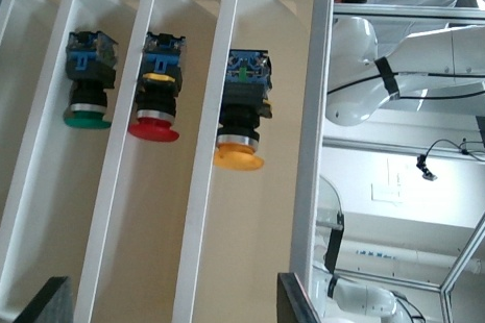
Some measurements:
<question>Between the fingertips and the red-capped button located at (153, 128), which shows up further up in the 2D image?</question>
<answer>In the 2D image, the red-capped button located at (153, 128) appears further up.</answer>
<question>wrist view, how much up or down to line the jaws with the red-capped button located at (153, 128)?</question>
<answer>In the gripper's frame, the red-capped button located at (153, 128) sits relative to its pointing line, up or down, at 0.056 meters up.</answer>
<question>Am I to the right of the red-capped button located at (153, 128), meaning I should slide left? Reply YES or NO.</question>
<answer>YES</answer>
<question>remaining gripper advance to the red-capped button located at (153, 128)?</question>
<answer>Along the tool axis, the red-capped button located at (153, 128) sits beyond the tool tip by 0.129 meters.</answer>
